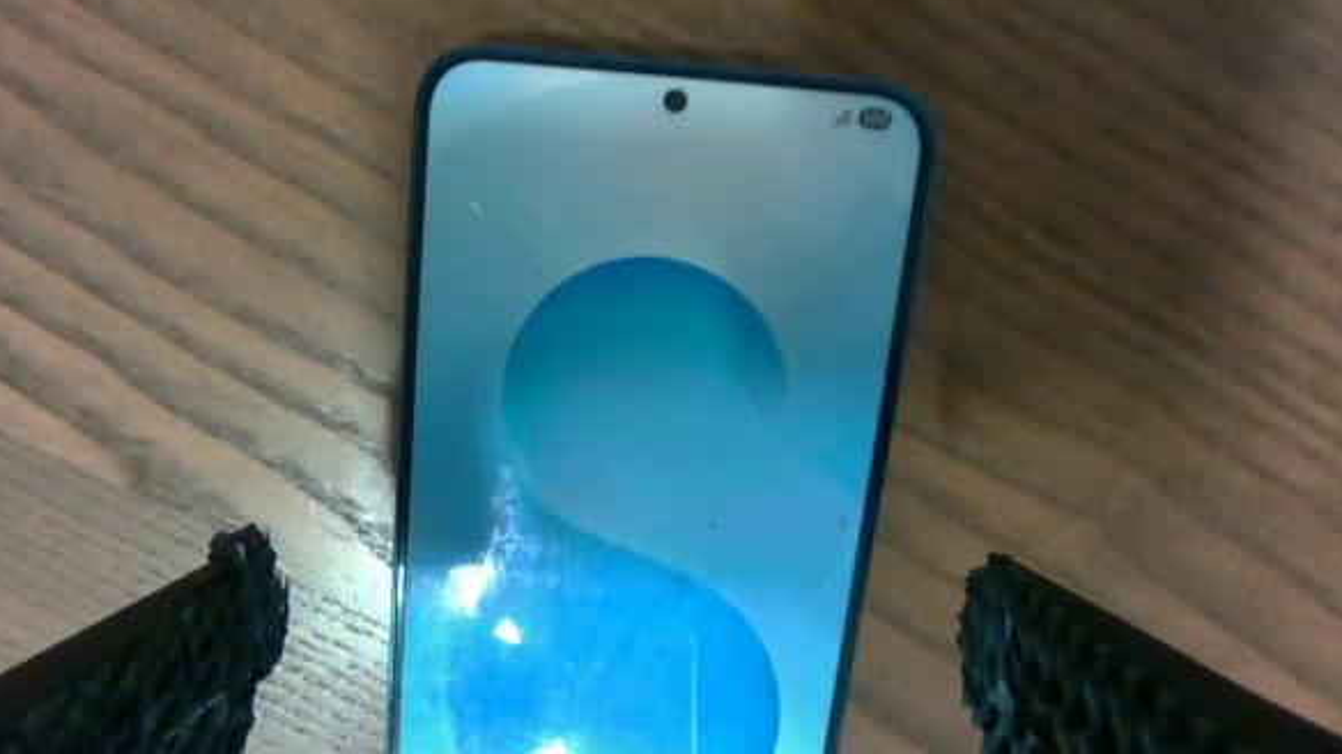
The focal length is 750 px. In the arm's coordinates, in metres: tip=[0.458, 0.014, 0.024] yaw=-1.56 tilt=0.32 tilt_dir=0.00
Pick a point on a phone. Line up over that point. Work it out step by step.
Phone: at (665, 249)
Going straight down, the gripper lands at: (614, 538)
Offset right in the image ≈ 0.007 m
Offset up in the image ≈ 0.045 m
Image right, in the arm's axes = (cos(yaw), sin(yaw)) = (cos(-1.56), sin(-1.56)) = (0.011, -1.000)
Image up, in the arm's axes = (-sin(yaw), cos(yaw)) = (1.000, 0.011)
Move = offset right · image right + offset up · image up = 0.007 · (0.011, -1.000) + 0.045 · (1.000, 0.011) = (0.045, -0.007) m
Goal = tip + move = (0.458, 0.014) + (0.045, -0.007) = (0.503, 0.007) m
Distance to move = √(0.045² + (-0.007)²) = 0.046 m
Lined up before the move (within 0.02 m)? 0.046 ≥ 0.02, so no
